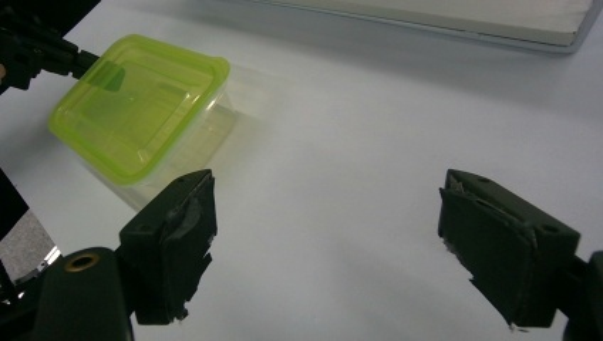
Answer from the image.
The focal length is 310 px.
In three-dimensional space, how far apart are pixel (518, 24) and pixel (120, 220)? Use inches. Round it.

13 inches

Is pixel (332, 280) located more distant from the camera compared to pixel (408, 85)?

no

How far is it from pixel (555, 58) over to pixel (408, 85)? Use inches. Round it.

3 inches

